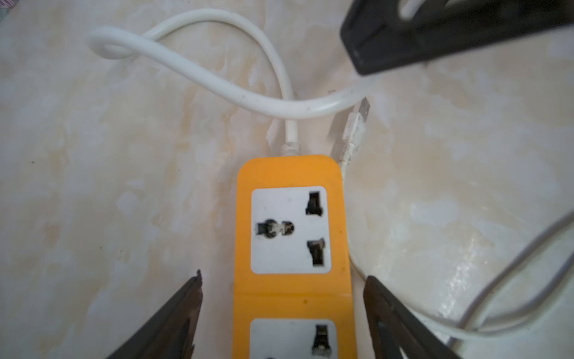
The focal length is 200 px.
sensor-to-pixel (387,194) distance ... 0.116 metres
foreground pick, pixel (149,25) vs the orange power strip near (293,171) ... the orange power strip near (293,171)
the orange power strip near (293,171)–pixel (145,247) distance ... 0.105 metres
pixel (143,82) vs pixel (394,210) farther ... pixel (143,82)
